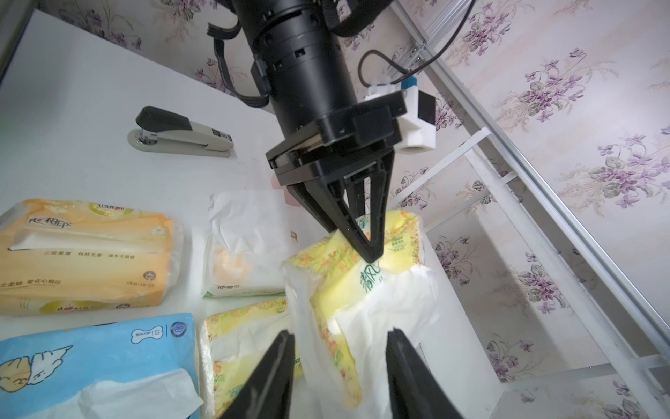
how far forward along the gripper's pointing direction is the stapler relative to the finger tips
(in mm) 324
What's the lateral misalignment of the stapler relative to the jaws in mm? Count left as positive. 254
